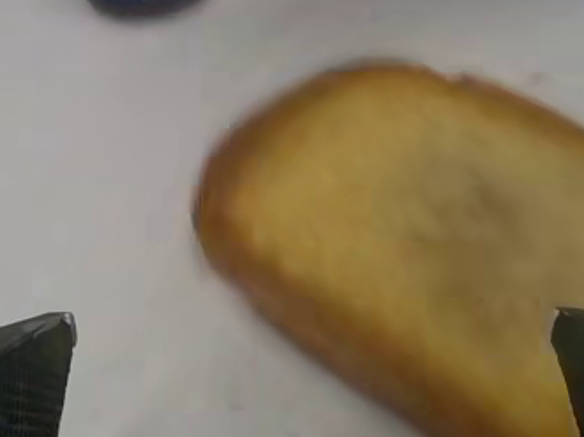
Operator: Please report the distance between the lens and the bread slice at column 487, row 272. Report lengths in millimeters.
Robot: It's about 176 mm away.
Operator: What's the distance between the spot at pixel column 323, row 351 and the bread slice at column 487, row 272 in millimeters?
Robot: About 45 mm, straight-line.
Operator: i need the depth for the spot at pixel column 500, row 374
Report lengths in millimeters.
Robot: The camera is 158 mm from the spot at pixel column 500, row 374.
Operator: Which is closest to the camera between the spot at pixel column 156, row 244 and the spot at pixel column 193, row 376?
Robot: The closer one is the spot at pixel column 193, row 376.
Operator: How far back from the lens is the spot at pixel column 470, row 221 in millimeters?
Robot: Roughly 188 mm.
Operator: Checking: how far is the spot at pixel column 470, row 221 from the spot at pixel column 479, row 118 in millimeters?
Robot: They're about 42 mm apart.
